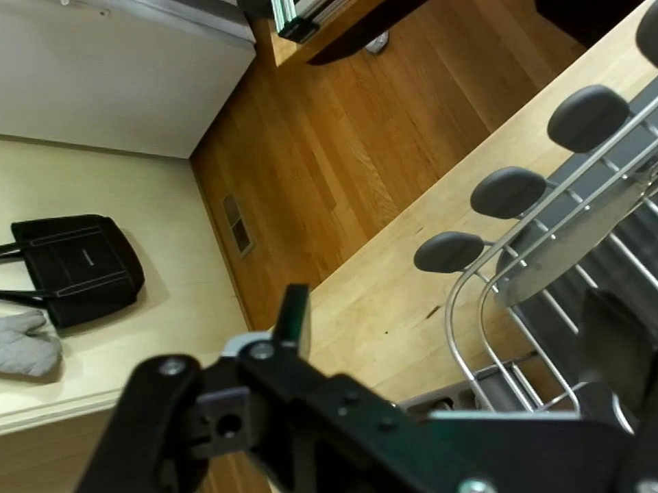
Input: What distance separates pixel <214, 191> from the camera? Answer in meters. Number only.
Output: 2.574
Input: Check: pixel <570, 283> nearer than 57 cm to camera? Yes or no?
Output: Yes
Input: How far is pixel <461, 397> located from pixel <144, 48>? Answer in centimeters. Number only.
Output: 196.5
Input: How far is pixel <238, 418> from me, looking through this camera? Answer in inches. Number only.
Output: 4.5
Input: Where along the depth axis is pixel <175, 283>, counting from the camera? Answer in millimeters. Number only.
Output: 2190
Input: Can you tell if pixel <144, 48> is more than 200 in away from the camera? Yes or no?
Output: No
